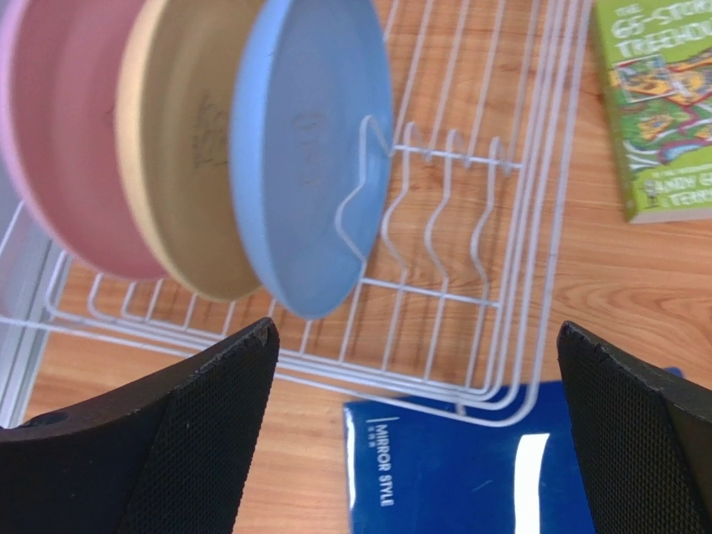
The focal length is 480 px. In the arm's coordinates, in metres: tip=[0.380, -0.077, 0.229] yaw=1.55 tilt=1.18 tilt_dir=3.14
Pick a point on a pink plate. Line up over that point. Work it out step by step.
Pink plate: pixel (61, 35)
Spot straight below the gripper: (430, 384)
Error right in the image ≈ -0.173 m
Error up in the image ≈ 0.145 m
Image right, in the arm's axes = (cos(yaw), sin(yaw)) = (cos(1.55), sin(1.55)) = (0.021, 1.000)
Image up, in the arm's axes = (-sin(yaw), cos(yaw)) = (-1.000, 0.021)
Move = error right * image right + error up * image up = -0.173 * (0.021, 1.000) + 0.145 * (-1.000, 0.021) = (-0.149, -0.170) m
Goal = tip + move = (0.380, -0.077) + (-0.149, -0.170) = (0.231, -0.247) m
Distance to move = sqrt((-0.149)^2 + (-0.170)^2) = 0.226 m
Lined up before moving (within 0.02 m)? 0.226 >= 0.02, so no
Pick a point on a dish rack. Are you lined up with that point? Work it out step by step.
Dish rack: pixel (430, 345)
Spot straight below the gripper: (430, 384)
Error right in the image ≈ 0.000 m
Error up in the image ≈ 0.028 m
Image right, in the arm's axes = (cos(yaw), sin(yaw)) = (cos(1.55), sin(1.55)) = (0.021, 1.000)
Image up, in the arm's axes = (-sin(yaw), cos(yaw)) = (-1.000, 0.021)
Move = error right * image right + error up * image up = 0.000 * (0.021, 1.000) + 0.028 * (-1.000, 0.021) = (-0.028, 0.001) m
Goal = tip + move = (0.380, -0.077) + (-0.028, 0.001) = (0.352, -0.076) m
Distance to move = sqrt((-0.028)^2 + 0.001^2) = 0.028 m
Lined up (within 0.02 m)? 0.028 >= 0.02, so no
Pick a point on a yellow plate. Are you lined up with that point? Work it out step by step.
Yellow plate: pixel (190, 32)
Spot straight below the gripper: (430, 384)
Error right in the image ≈ -0.119 m
Error up in the image ≈ 0.161 m
Image right, in the arm's axes = (cos(yaw), sin(yaw)) = (cos(1.55), sin(1.55)) = (0.021, 1.000)
Image up, in the arm's axes = (-sin(yaw), cos(yaw)) = (-1.000, 0.021)
Move = error right * image right + error up * image up = -0.119 * (0.021, 1.000) + 0.161 * (-1.000, 0.021) = (-0.163, -0.116) m
Goal = tip + move = (0.380, -0.077) + (-0.163, -0.116) = (0.217, -0.193) m
Distance to move = sqrt((-0.163)^2 + (-0.116)^2) = 0.200 m
Lined up (within 0.02 m)? 0.200 >= 0.02, so no
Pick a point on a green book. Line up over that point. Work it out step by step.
Green book: pixel (707, 147)
Spot straight below the gripper: (430, 384)
Error right in the image ≈ 0.212 m
Error up in the image ≈ 0.177 m
Image right, in the arm's axes = (cos(yaw), sin(yaw)) = (cos(1.55), sin(1.55)) = (0.021, 1.000)
Image up, in the arm's axes = (-sin(yaw), cos(yaw)) = (-1.000, 0.021)
Move = error right * image right + error up * image up = 0.212 * (0.021, 1.000) + 0.177 * (-1.000, 0.021) = (-0.173, 0.216) m
Goal = tip + move = (0.380, -0.077) + (-0.173, 0.216) = (0.207, 0.139) m
Distance to move = sqrt((-0.173)^2 + 0.216^2) = 0.277 m
Lined up before moving (within 0.02 m)? 0.277 >= 0.02, so no
